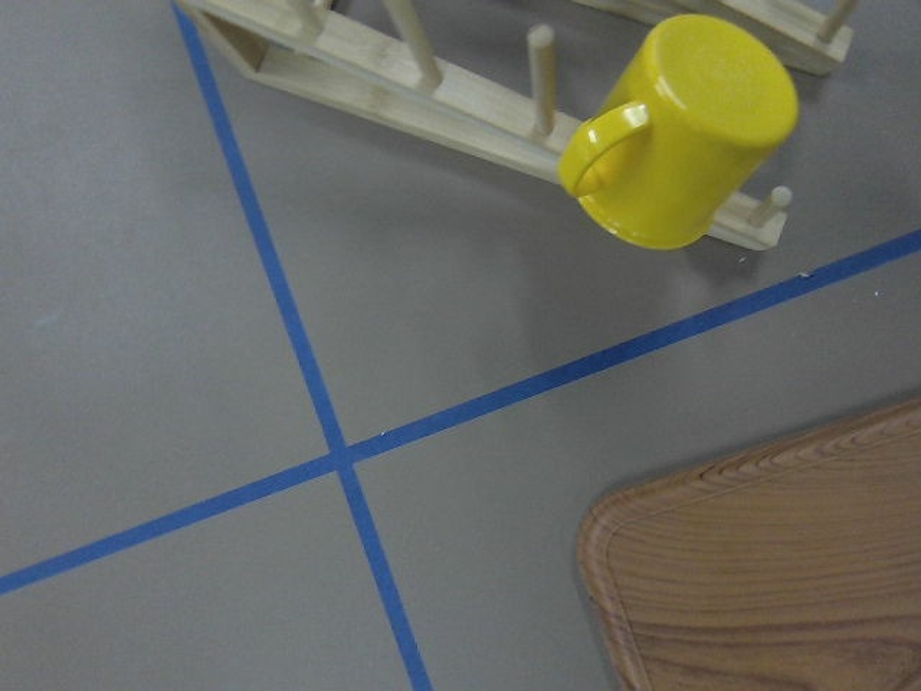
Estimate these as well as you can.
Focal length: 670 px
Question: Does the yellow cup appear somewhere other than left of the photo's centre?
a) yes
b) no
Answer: a) yes

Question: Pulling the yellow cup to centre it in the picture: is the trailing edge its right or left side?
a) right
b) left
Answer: a) right

